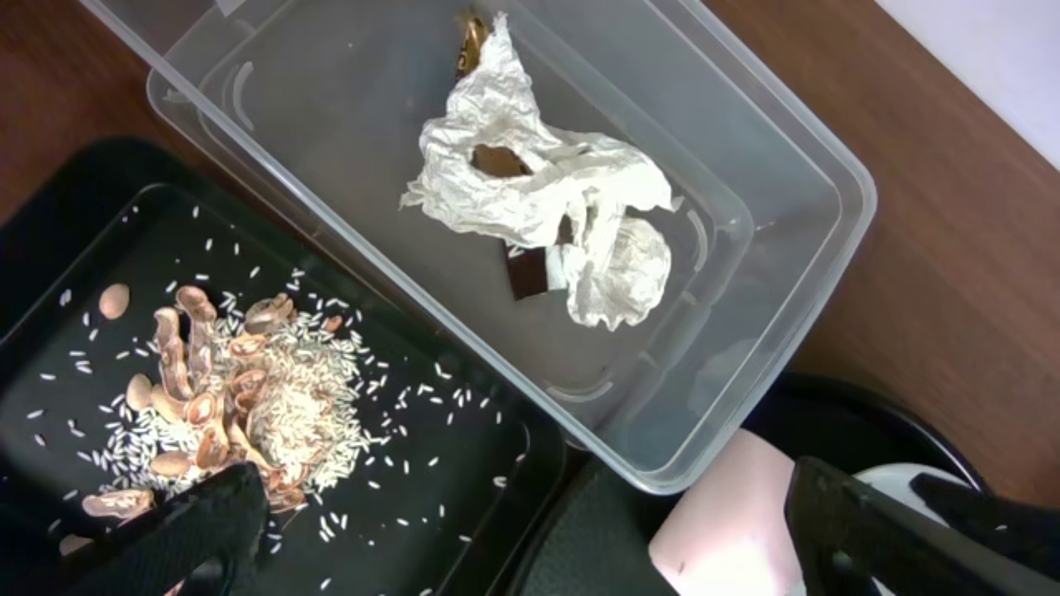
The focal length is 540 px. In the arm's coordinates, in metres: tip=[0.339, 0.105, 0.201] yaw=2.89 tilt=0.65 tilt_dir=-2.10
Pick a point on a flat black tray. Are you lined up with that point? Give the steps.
Flat black tray: pixel (414, 447)
Spot straight below the gripper: (449, 418)
Gap right in the image ≈ -0.018 m
Gap up in the image ≈ -0.015 m
Image right, in the arm's axes = (cos(yaw), sin(yaw)) = (cos(2.89), sin(2.89)) = (-0.969, 0.249)
Image up, in the arm's axes = (-sin(yaw), cos(yaw)) = (-0.249, -0.969)
Move = gap right * image right + gap up * image up = -0.018 * (-0.969, 0.249) + (-0.015) * (-0.249, -0.969) = (0.021, 0.010) m
Goal = tip + move = (0.339, 0.105) + (0.021, 0.010) = (0.360, 0.115) m
Length of the move = sqrt(0.021^2 + 0.010^2) = 0.023 m
Lined up (within 0.02 m)? 0.023 >= 0.02, so no
